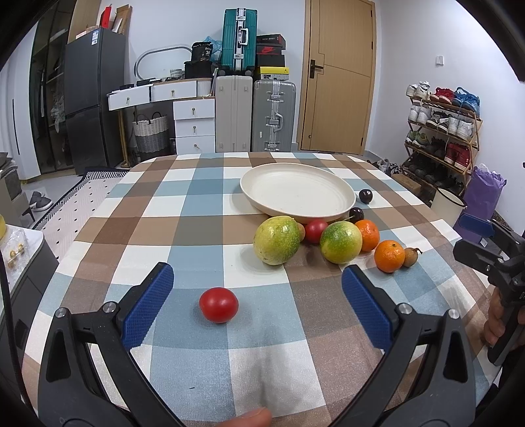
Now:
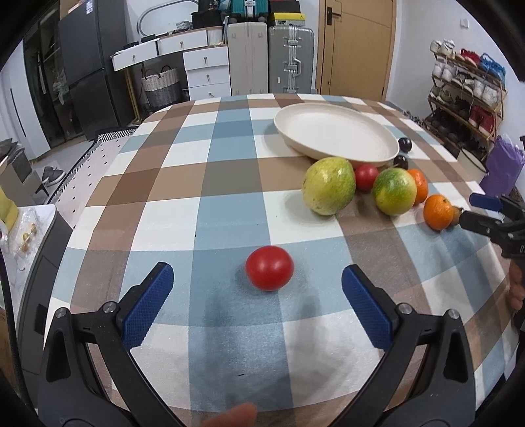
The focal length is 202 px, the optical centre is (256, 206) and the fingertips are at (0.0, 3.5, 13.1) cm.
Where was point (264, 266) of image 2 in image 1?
[213, 302]
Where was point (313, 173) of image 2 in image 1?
[261, 230]
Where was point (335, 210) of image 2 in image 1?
[280, 260]
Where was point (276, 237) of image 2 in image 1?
[229, 282]
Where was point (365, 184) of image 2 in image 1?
[315, 236]
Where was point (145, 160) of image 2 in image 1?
[128, 208]
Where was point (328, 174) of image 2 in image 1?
[273, 230]
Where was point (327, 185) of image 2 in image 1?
[271, 240]
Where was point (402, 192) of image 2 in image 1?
[344, 242]
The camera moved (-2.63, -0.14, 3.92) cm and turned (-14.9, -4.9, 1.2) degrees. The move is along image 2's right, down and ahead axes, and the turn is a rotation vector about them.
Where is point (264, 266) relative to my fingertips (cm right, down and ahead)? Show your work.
Match in image 1: (213, 302)
Lens distortion: too large to triangulate
Estimated depth ≈ 12.9 cm
Right of the camera = (x - centre x) × depth / focal length = (264 - 256) × 12.9 / 202 = 0.5 cm
Down from the camera = (y - centre y) × depth / focal length = (266 - 206) × 12.9 / 202 = 3.8 cm
From the fingertips = (right, down, depth) - fingertips = (0.5, 3.8, 12.9) - (0.0, 3.5, 13.1) = (0.5, 0.3, -0.2) cm
Between the fingers? yes
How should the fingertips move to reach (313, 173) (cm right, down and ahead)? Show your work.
Match in image 1: (261, 230)
Lens distortion: small
Without the rotation = (261, 230) rotated by (14.9, 4.9, -1.2) degrees = (278, 177)
Shift in x = 278 - 313 = -35 px
Pixels from centre = 278 - 256 = 22 px
Depth = (focal length × move right - pixels from centre × move ahead) / shift = (202 × (-2.63) - 22 × 3.92) / (-35) = (-531.26 - 86.24) / (-35) = -617.5 / (-35) = 17.6 cm
Right of the camera ≈ 5.2 cm
Down from the camera ≈ -3.0 cm
From the fingertips = (right, down, depth) - fingertips = (5.2, -3.0, 17.6) - (0.0, 3.5, 13.1) = (5.2, -6.5, 4.5) cm
Between the fingers? no
